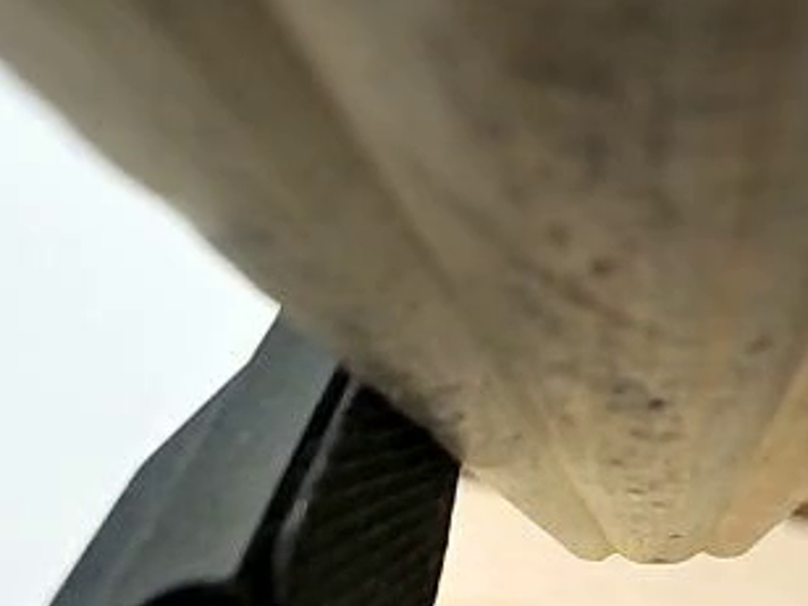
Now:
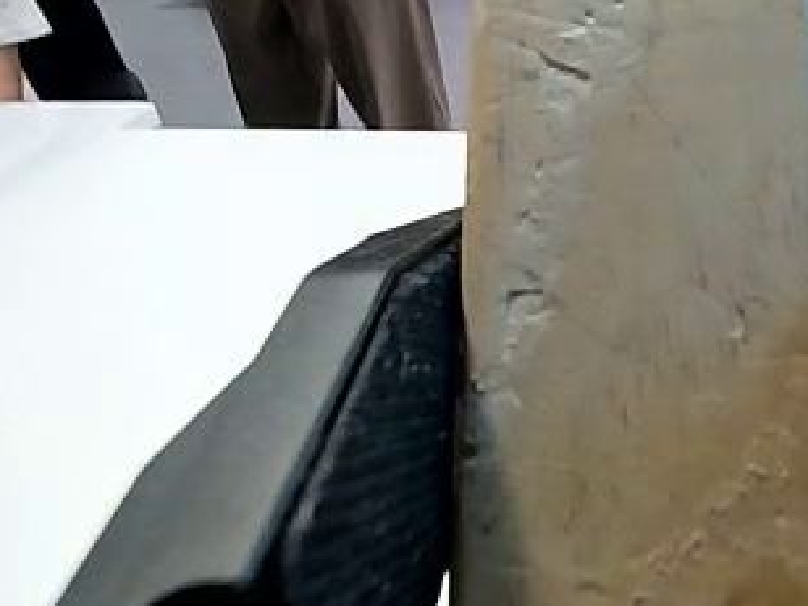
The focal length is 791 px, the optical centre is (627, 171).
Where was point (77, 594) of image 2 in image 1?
on the gripper
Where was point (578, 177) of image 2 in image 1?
moved
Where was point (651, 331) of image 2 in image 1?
moved
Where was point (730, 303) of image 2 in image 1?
moved
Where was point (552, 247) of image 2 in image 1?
moved
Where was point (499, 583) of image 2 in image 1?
moved
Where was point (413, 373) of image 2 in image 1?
on the gripper
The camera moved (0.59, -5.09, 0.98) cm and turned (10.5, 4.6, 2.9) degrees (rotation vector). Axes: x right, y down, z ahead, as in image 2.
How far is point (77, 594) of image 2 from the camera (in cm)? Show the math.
Match in image 1: it moves with the camera, so can't triangulate
Estimated depth ~ 5.2 cm
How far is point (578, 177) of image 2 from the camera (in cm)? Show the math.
Match in image 1: it moved, so can't triangulate
Estimated depth ~ 8.3 cm
